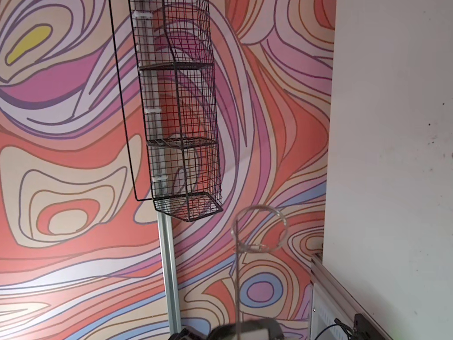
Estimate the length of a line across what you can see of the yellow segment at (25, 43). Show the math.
Physical span: about 9.7 cm
Edges: (5, 58), (49, 26)
Span in the image = sqrt((49 - 5)^2 + (58 - 26)^2) = 54 px
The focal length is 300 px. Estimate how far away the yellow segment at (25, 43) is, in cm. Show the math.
Depth = focal length * physical span / span in the image = 300 * 9.7 / 54 = 53.9 cm
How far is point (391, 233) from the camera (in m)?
0.481
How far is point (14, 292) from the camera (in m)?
0.659
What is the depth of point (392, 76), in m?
0.448
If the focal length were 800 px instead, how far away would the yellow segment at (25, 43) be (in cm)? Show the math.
Depth = focal length * physical span / span in the image = 800 * 9.7 / 54 = 143.7 cm
